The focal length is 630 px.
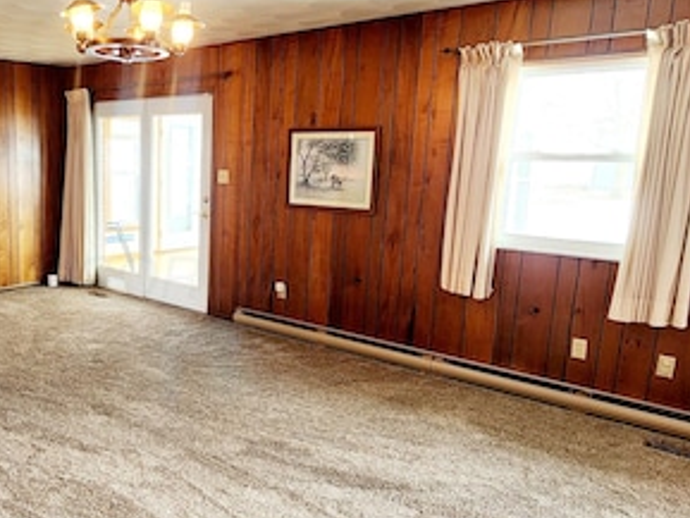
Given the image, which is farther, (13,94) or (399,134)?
(13,94)

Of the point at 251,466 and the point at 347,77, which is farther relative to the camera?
the point at 347,77

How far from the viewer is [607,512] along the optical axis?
2995 mm

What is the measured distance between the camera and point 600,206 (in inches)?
165

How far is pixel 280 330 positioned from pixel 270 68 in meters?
2.14

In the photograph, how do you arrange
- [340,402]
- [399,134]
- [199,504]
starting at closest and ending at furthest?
1. [199,504]
2. [340,402]
3. [399,134]

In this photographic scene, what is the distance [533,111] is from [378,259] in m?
1.37

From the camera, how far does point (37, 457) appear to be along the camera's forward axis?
2.75 metres

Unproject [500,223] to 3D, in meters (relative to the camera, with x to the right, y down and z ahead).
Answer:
(0.90, -0.22, 4.37)

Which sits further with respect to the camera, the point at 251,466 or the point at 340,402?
the point at 340,402

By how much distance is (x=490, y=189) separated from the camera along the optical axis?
4.28 m

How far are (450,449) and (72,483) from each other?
6.16 feet

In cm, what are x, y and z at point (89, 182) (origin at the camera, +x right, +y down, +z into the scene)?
(-268, -81, 622)

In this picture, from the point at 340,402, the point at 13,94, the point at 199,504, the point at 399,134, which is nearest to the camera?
the point at 199,504

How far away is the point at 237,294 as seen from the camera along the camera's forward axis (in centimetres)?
556

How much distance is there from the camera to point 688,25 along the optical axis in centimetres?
374

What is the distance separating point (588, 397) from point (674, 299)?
2.39 ft

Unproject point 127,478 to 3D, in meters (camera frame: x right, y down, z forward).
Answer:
(-0.98, 1.00, 2.69)

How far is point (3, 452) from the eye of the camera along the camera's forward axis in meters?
2.74

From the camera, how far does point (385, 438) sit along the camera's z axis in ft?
11.3

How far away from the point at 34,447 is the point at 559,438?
274 centimetres

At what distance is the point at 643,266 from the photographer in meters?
3.94

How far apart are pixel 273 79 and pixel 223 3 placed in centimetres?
120
